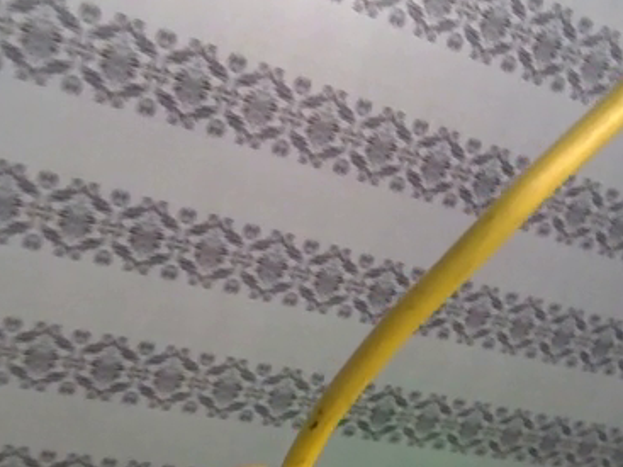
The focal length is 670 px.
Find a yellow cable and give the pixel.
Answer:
(528, 196)

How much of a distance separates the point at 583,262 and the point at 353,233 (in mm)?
270

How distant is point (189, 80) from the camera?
1.774 ft

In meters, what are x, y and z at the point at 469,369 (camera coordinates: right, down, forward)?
(0.172, 0.149, 0.734)

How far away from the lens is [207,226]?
58.8 centimetres

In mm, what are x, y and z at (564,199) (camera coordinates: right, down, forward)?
(255, -34, 693)

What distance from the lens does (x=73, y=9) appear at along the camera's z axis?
49.6 cm

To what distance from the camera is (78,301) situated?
1.885 feet

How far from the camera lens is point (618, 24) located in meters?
0.643

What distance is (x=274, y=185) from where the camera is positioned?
1.949 feet

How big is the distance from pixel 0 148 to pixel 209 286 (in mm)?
212

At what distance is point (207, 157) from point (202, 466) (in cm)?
32.4

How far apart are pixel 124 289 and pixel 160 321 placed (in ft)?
0.152

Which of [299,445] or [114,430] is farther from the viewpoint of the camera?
[114,430]

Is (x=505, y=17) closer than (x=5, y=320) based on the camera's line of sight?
No

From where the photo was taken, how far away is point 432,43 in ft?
1.948

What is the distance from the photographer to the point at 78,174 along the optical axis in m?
0.539

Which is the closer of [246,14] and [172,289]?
[246,14]
